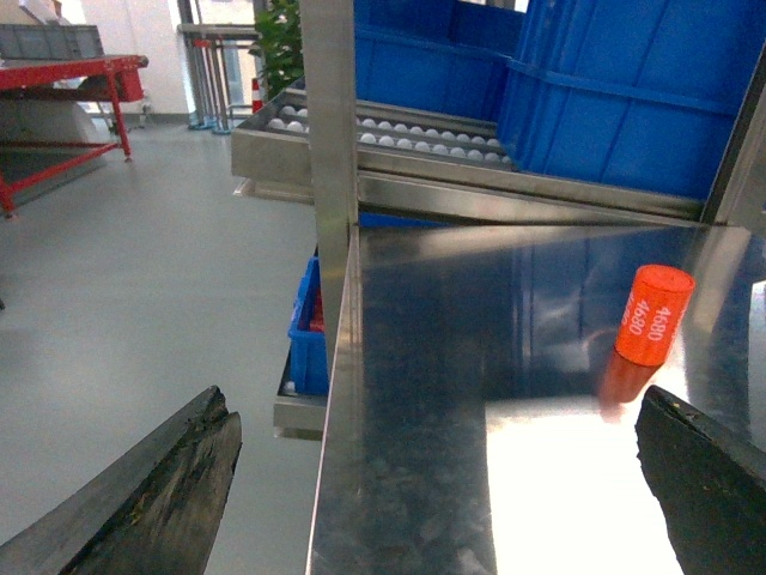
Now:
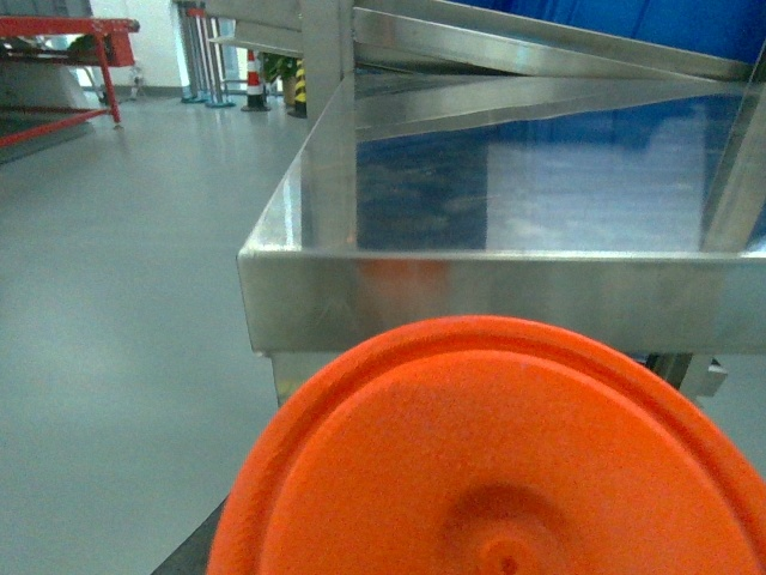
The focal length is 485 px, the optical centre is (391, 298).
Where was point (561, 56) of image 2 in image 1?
[537, 207]
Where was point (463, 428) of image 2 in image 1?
out of view
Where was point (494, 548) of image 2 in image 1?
out of view
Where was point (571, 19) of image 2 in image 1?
[546, 165]
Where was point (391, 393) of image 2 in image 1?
out of view
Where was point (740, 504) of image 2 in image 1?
out of view
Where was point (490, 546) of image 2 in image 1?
out of view
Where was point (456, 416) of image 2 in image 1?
out of view
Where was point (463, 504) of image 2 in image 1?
out of view
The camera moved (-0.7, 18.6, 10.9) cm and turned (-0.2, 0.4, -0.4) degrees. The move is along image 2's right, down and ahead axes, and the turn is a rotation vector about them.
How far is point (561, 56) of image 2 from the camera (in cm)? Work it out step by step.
Match in image 1: (537, 207)
Lens distortion: small
Corrected for the turn = (537, 207) rotated by (0.2, -0.4, 0.4) degrees = (534, 206)
Disparity in y = 206 - 56 = 150 px
Pixels from centre = 206 - 298 = -92 px
Depth = (focal length * move down - pixels from centre * move ahead) / disparity = (485 * 18.6 - (-92) * 10.9) / 150 = (9021 - (-1002.8)) / 150 = 10023.8 / 150 = 66.8 cm
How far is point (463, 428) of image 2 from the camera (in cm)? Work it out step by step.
Match in image 1: out of view, so can't triangulate
Estimated depth: about 7.3 cm
